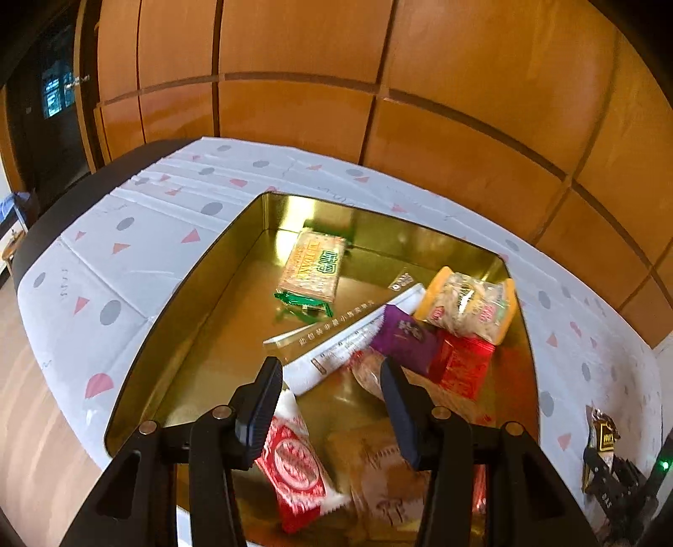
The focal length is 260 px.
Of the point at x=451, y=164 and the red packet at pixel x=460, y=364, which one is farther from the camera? point at x=451, y=164
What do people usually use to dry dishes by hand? A dish towel
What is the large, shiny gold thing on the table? A tray
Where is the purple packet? In the tray, next to a red packet
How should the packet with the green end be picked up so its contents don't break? Gently, by its sides
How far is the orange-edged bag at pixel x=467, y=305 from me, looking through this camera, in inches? 8.4
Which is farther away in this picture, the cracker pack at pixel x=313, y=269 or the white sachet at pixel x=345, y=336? cracker pack
